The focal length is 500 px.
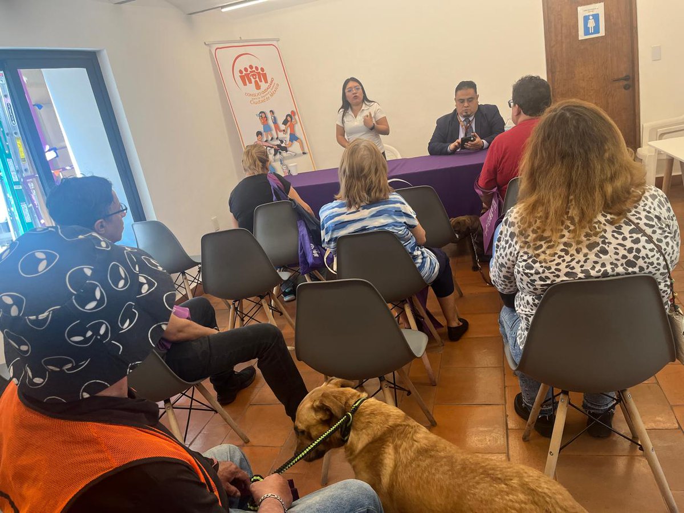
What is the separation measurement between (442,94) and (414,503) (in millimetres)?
5175

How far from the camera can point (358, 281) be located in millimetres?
1668

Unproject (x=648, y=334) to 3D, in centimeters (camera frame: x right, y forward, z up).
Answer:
(85, 137, -22)

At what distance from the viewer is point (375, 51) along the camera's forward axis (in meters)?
5.70

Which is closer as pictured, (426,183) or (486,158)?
(486,158)

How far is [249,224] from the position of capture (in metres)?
3.56

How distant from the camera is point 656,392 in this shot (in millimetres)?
2057

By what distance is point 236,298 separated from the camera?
9.62ft

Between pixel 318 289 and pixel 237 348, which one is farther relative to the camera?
pixel 237 348

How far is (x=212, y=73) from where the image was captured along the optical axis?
5402mm

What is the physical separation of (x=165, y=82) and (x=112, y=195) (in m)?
3.11

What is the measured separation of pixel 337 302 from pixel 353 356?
0.22 m

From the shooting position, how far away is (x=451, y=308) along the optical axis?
2.79 metres

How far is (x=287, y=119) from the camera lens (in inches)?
227

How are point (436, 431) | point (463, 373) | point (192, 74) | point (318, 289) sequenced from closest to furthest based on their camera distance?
1. point (318, 289)
2. point (436, 431)
3. point (463, 373)
4. point (192, 74)

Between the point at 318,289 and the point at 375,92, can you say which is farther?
the point at 375,92

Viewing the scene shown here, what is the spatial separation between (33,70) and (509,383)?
3764 millimetres

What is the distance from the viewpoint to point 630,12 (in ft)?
16.1

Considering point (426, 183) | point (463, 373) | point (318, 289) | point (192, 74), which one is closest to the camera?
point (318, 289)

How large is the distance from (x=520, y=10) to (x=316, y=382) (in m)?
4.56

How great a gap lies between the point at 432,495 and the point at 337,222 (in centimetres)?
141

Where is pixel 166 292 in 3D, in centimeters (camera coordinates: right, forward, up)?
(-34, 96, -7)

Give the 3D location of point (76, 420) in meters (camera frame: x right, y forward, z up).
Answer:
(-0.44, 0.82, -0.27)
